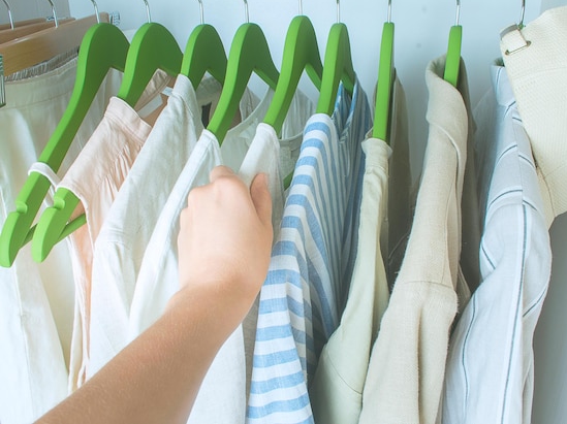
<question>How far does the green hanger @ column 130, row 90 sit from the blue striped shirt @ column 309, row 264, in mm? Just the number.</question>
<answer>302</answer>
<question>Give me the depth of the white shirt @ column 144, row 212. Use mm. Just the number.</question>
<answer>887</answer>
